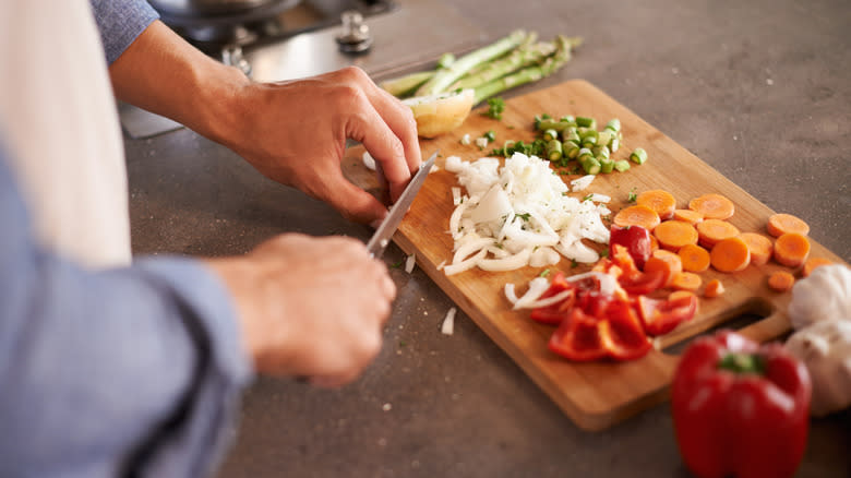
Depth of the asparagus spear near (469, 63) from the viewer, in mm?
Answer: 996 mm
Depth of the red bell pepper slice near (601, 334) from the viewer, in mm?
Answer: 670 mm
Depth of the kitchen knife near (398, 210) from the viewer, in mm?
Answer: 755 mm
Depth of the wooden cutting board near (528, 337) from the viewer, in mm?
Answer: 695 mm
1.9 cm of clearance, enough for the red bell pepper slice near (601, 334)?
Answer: no
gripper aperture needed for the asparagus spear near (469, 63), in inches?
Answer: 0.5 in
